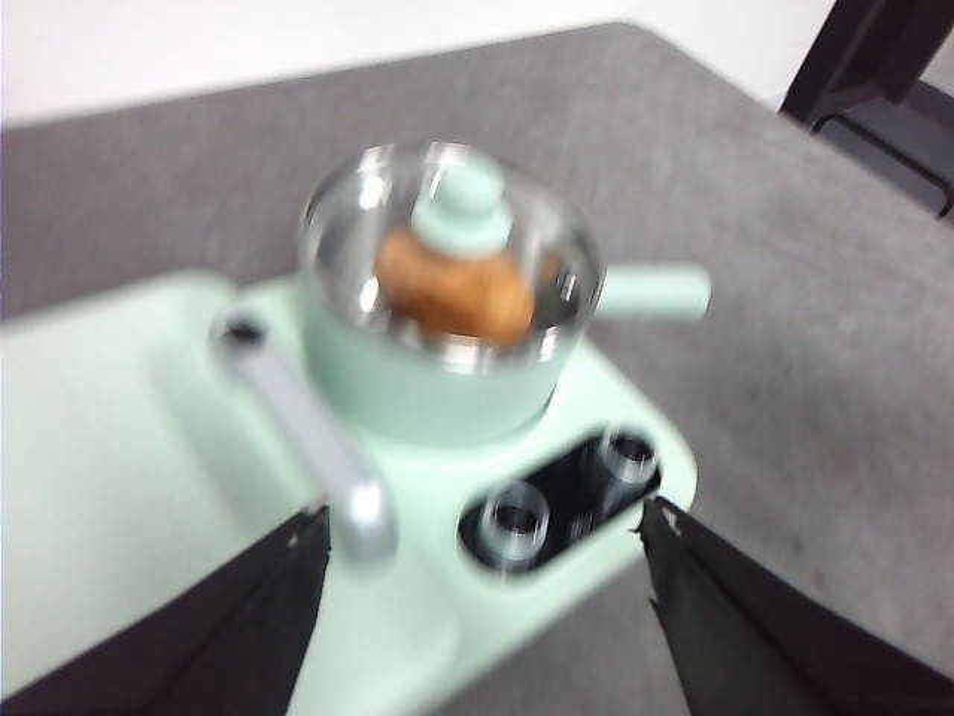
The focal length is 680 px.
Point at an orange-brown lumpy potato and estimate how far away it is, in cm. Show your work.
Location: (453, 288)
Edge pixels: (374, 272), (533, 311)
Apparent span = √((533 − 374)² + (311 − 272)²) = 164 px
Physical span ≈ 9.1 cm
Depth = focal length × physical span ÷ apparent span = 680 × 9.1 ÷ 164 = 37.7 cm
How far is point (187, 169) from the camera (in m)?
0.558
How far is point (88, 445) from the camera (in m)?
0.303
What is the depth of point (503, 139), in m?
0.685
